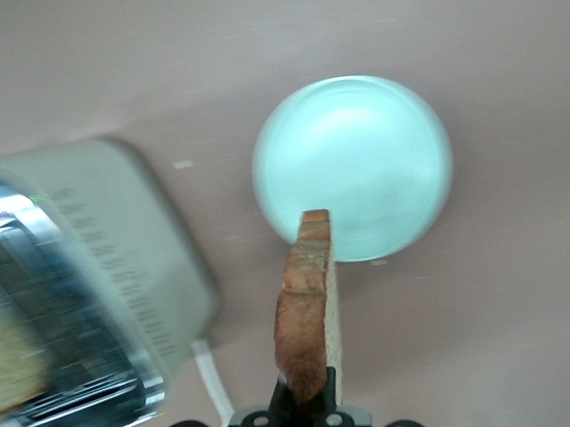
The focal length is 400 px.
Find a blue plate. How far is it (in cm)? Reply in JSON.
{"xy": [354, 147], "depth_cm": 43.0}
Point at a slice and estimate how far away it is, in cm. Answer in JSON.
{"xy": [306, 328], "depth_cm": 13.1}
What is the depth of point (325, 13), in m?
0.39
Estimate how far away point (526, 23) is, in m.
0.39
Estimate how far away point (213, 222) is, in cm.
47.1
